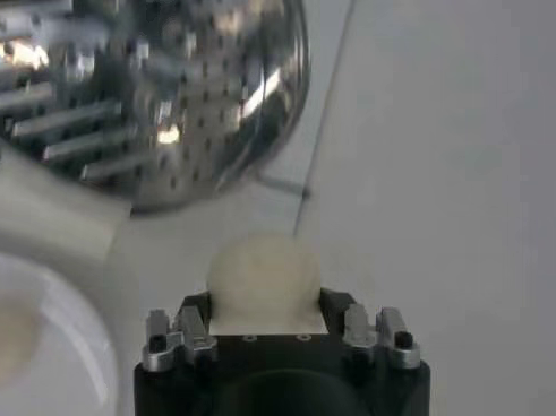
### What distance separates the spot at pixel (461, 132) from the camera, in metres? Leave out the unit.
0.817

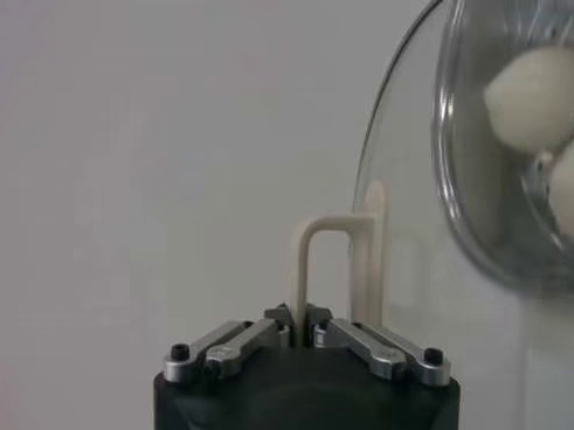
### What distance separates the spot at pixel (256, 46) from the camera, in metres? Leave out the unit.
0.528

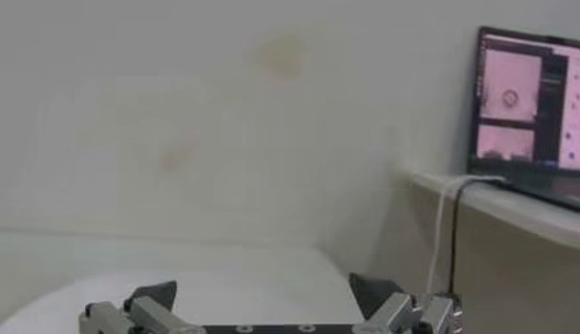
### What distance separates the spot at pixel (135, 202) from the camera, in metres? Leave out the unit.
0.682

